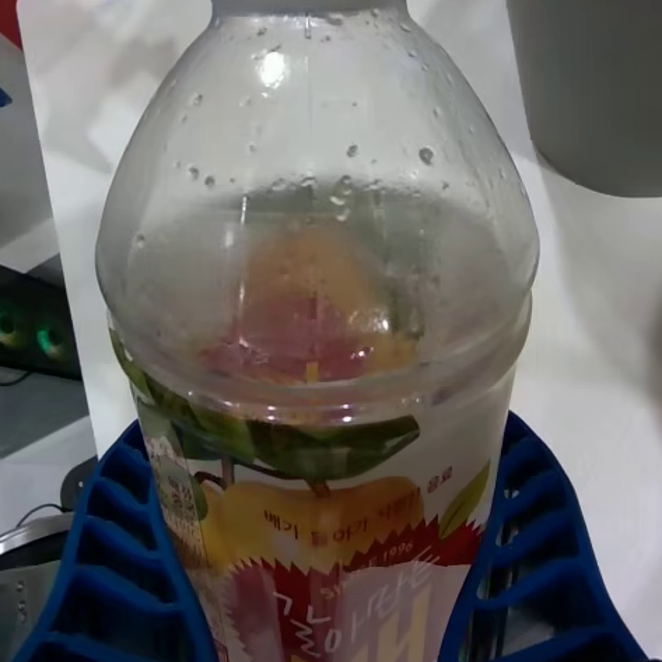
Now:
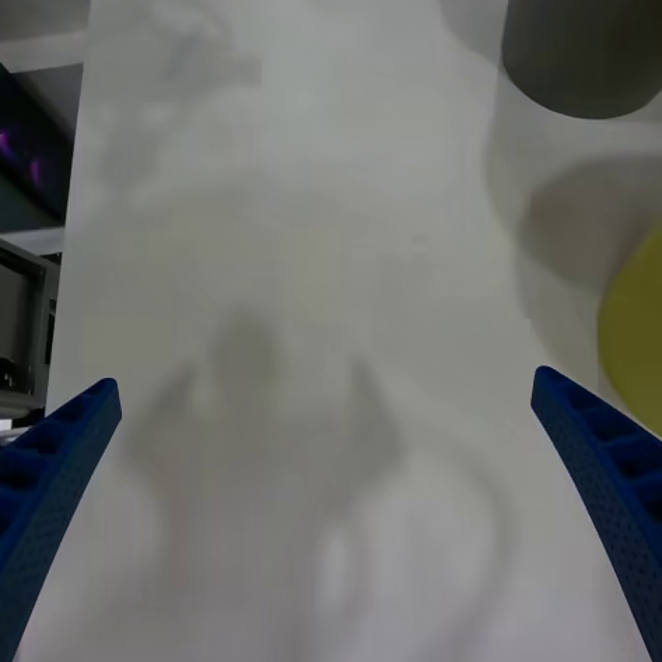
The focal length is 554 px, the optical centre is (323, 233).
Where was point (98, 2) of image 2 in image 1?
[63, 239]
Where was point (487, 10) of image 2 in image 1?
[491, 88]
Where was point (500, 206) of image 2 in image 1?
[612, 352]
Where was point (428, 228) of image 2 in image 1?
[533, 415]
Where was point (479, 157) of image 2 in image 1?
[558, 291]
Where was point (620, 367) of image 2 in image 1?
out of view
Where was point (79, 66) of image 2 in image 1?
hidden
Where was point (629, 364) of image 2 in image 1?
out of view
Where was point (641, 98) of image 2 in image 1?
out of view
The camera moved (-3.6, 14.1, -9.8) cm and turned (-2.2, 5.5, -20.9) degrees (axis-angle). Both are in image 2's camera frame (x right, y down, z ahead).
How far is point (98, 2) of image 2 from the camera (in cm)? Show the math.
Match in image 1: (63, 239)
Lens distortion: small
Corrected for the turn = (63, 239) rotated by (2.2, -5.5, 20.9) degrees = (15, 110)
Disparity in y = 110 - 2 = 108 px
Pixels from centre = 110 - 233 = -123 px
Depth = (focal length * move down - pixels from centre * move ahead) / disparity = (554 * 14.1 - (-123) * (-9.8)) / 108 = (7811.4 - 1205.4) / 108 = 6606 / 108 = 61.2 cm
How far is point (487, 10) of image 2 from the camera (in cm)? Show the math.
Match in image 1: (491, 88)
Lens distortion: small
Corrected for the turn = (491, 88) rotated by (2.2, -5.5, 20.9) degrees = (480, 129)
Disparity in y = 129 - 10 = 119 px
Pixels from centre = 129 - 233 = -104 px
Depth = (focal length * move down - pixels from centre * move ahead) / disparity = (554 * 14.1 - (-104) * (-9.8)) / 119 = (7811.4 - 1019.2) / 119 = 6792.2 / 119 = 57.1 cm
